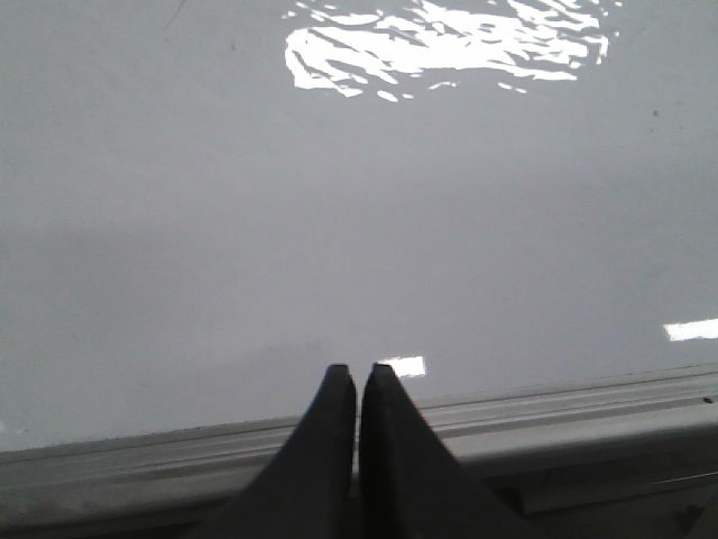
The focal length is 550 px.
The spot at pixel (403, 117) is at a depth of seven inches.
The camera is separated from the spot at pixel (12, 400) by six inches.
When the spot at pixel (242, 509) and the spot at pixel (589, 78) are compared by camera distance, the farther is the spot at pixel (589, 78).
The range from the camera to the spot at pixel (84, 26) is seven inches.
